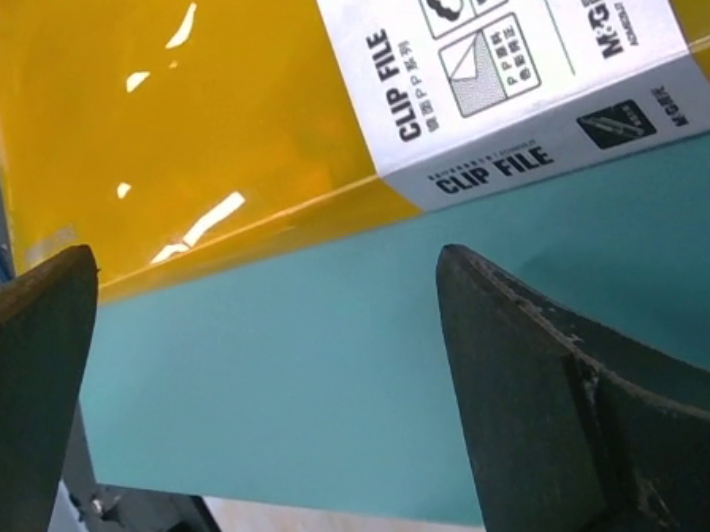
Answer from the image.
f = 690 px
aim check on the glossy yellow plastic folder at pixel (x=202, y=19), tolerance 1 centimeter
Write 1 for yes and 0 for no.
0
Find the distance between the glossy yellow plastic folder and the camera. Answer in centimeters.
Approximately 22.0 centimeters.
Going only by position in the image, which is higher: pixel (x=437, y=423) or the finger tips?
The finger tips.
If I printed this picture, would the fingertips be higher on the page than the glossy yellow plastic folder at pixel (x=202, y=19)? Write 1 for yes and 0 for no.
0.
